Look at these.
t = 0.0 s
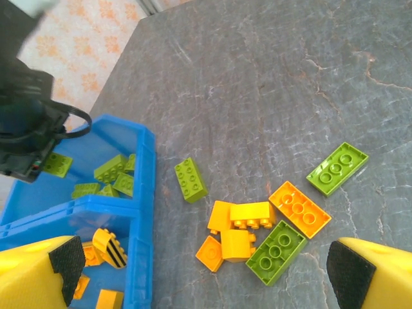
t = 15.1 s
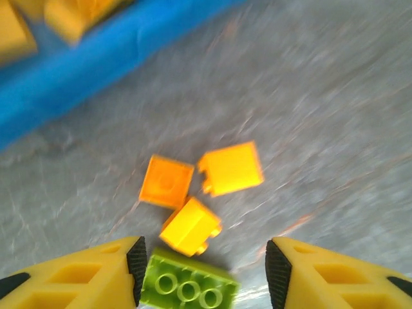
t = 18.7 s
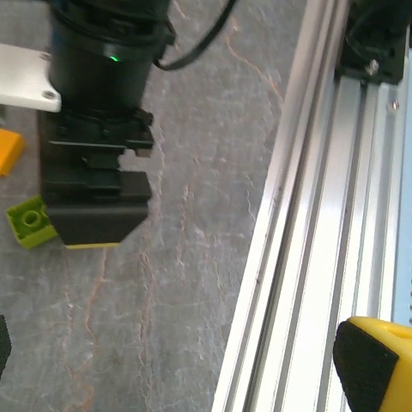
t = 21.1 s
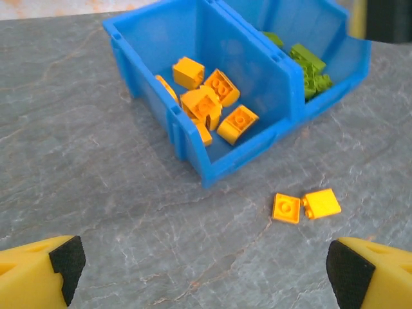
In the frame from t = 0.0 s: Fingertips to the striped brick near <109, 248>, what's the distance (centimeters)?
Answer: 29.7
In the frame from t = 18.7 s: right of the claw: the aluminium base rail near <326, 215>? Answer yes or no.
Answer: Yes.
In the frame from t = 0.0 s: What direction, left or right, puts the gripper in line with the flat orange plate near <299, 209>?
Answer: right
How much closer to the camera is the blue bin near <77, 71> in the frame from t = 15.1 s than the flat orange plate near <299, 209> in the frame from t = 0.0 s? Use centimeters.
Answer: 14.0
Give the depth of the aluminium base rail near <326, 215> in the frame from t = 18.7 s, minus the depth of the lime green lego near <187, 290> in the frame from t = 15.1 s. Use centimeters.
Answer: 13.2
